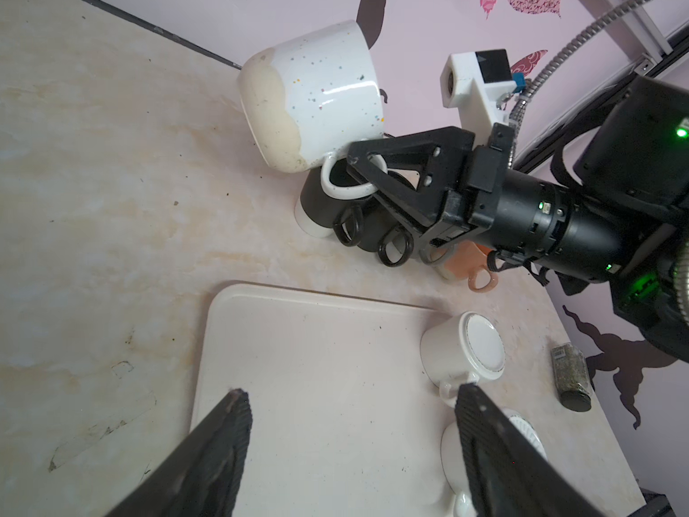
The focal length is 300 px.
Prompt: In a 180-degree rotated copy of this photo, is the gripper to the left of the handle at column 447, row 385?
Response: no

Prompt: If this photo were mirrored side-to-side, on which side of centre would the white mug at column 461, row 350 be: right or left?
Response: left

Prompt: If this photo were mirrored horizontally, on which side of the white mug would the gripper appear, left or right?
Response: right

